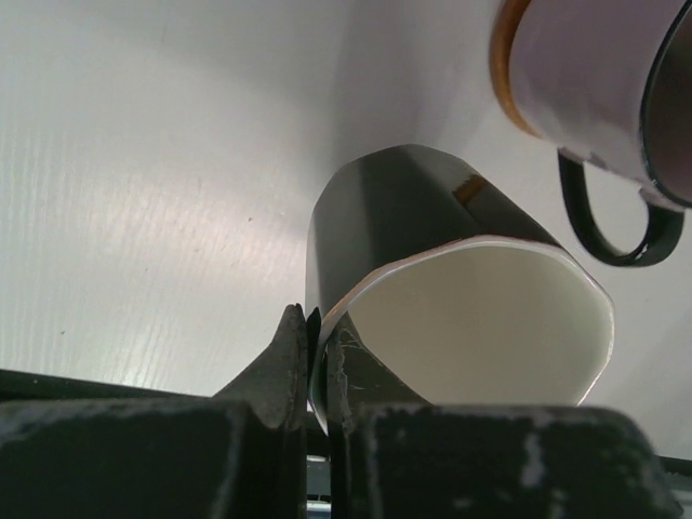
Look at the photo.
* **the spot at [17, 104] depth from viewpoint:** 7.3 inches
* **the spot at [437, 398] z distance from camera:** 6.5 inches
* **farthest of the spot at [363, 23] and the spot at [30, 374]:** the spot at [30, 374]
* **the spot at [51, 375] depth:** 9.9 inches
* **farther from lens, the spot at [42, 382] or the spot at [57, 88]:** the spot at [42, 382]
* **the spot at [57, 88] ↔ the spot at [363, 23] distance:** 5.2 inches
